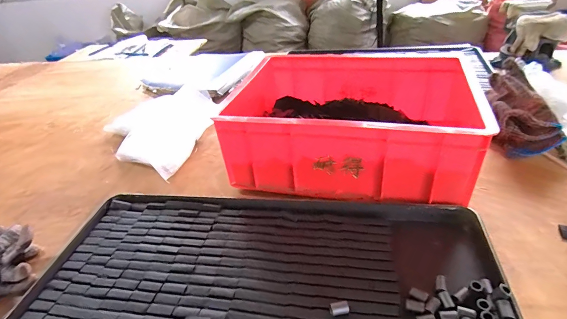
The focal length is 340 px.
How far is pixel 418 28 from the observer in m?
2.220

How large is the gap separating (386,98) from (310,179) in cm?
28.2

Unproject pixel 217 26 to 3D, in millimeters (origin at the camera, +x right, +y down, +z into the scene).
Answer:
(-475, -958, 2423)

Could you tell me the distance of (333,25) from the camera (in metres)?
2.266

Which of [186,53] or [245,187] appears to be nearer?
[245,187]

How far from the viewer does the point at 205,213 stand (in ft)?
1.779

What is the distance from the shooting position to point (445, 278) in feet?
1.350

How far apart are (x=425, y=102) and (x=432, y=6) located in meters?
1.920

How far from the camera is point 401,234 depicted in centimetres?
46.9

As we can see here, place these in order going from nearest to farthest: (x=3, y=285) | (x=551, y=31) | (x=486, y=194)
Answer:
1. (x=3, y=285)
2. (x=486, y=194)
3. (x=551, y=31)

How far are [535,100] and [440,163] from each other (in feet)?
0.940

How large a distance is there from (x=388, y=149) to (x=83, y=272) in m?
0.463

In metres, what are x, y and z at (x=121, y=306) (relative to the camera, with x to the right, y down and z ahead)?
(-0.203, 0.184, 0.421)

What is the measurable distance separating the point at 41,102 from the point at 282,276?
3.394ft

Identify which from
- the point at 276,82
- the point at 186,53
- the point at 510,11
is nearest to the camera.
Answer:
the point at 276,82

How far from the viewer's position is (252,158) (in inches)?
21.87

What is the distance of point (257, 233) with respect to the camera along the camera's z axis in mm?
500

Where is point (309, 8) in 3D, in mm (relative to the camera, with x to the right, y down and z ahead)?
(192, -1108, 2465)

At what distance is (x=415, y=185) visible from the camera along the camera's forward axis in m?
0.499

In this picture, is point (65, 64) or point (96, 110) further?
point (65, 64)

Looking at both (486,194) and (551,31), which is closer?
(486,194)

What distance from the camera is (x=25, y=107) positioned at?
1.052 m

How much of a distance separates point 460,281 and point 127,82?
3.471ft
